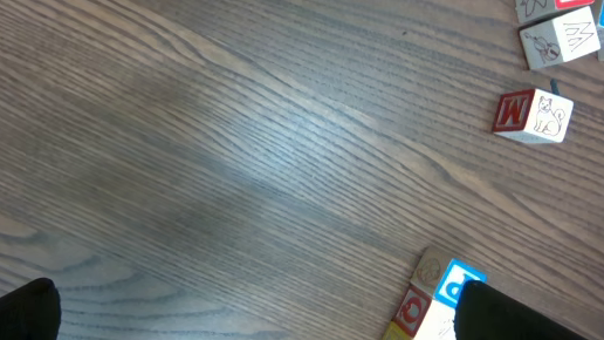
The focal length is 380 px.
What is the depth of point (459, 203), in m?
0.282
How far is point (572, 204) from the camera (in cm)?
29.4
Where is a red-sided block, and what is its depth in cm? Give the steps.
Position in the image: (416, 303)
Endpoints: (402, 329), (422, 290)
Size in pixels = sqrt((422 - 402)**2 + (329 - 290)**2) = 44 px
Physical size ~ 3.0 cm
Distance from the camera = focal length * physical size / size in pixels = 380 * 3.0 / 44 = 25.9 cm
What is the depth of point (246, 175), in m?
0.262
